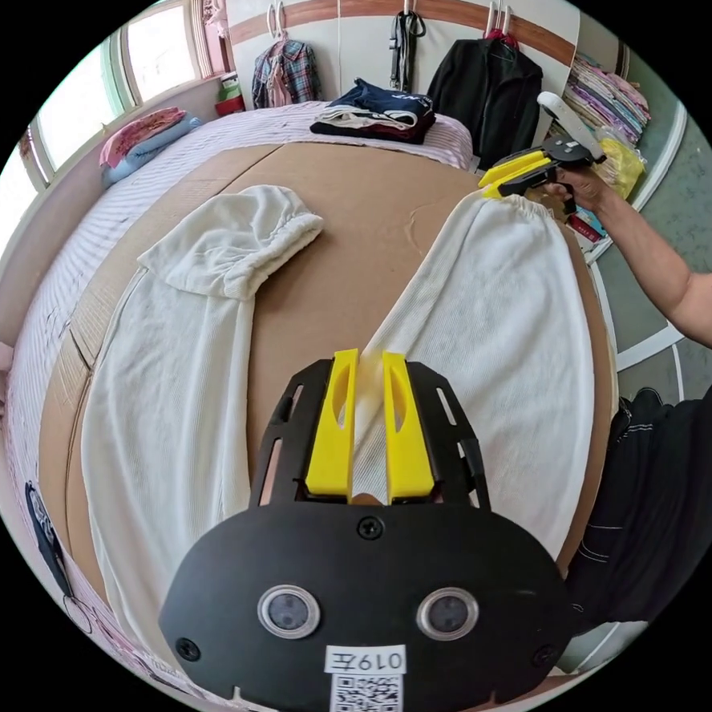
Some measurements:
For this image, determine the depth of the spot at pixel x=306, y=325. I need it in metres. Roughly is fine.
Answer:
Close to 0.23m.
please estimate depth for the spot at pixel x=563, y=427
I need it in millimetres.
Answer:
Depth: 179mm.
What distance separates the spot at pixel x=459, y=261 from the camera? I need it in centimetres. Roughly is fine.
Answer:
Depth: 25cm.
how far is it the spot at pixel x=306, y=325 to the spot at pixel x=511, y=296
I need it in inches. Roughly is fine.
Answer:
Approximately 10in.
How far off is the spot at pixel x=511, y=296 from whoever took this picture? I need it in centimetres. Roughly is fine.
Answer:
About 24cm from the camera.
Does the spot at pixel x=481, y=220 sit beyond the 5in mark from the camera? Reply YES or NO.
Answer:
YES
